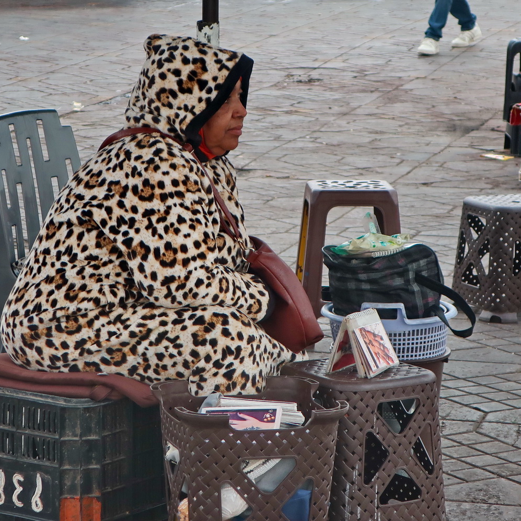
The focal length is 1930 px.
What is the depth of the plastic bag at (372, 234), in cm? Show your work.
Opposite edges: (333, 247), (403, 247)
Physical size ≈ 25.8 cm
Apparent size = 403 − 333 = 70 px
Depth = focal length × physical size / apparent size = 1930 × 25.8 / 70 = 711.3 cm
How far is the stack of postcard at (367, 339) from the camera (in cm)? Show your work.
Opposite edges: (328, 362), (399, 362)
Physical size ≈ 21.9 cm
Apparent size = 399 − 328 = 71 px
Depth = focal length × physical size / apparent size = 1930 × 21.9 / 71 = 595.3 cm
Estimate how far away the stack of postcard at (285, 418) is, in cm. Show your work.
Opposite edges: (202, 404), (304, 416)
Physical size ≈ 29.0 cm
Apparent size = √((304 − 202)² + (416 − 404)²) = 103 px
Depth = focal length × physical size / apparent size = 1930 × 29.0 / 103 = 543.4 cm
